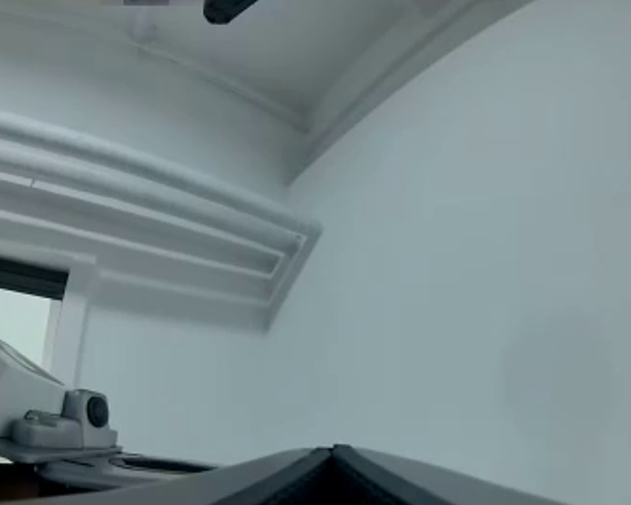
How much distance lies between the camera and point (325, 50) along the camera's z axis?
1805mm

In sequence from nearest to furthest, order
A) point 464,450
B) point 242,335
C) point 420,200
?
point 464,450 → point 420,200 → point 242,335

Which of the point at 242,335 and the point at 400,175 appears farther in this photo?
the point at 242,335

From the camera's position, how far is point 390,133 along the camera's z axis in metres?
1.173

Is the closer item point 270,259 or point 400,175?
point 400,175

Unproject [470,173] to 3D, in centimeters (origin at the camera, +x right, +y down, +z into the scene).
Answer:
(45.8, -25.2, 80.4)

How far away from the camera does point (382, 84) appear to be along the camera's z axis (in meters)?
1.591

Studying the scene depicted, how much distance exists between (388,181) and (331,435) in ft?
3.266

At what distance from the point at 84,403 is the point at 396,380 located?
2.716ft

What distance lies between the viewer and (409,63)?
4.776 feet

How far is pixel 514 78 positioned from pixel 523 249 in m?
0.579

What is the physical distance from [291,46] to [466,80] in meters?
1.332

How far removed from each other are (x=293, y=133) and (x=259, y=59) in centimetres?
56.9

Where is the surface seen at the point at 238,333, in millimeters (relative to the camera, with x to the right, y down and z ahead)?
(-416, 420, 1471)

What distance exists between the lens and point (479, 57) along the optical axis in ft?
2.918

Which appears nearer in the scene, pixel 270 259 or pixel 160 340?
pixel 160 340

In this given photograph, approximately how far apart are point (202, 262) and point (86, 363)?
0.731m

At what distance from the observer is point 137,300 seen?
124.3 centimetres

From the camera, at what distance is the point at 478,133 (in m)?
0.816

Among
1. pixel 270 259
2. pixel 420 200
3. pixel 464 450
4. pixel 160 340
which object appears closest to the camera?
pixel 464 450

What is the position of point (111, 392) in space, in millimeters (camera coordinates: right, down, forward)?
(-920, 570, 1037)

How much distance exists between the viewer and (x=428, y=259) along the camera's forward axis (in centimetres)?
84.2

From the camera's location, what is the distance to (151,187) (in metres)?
1.130
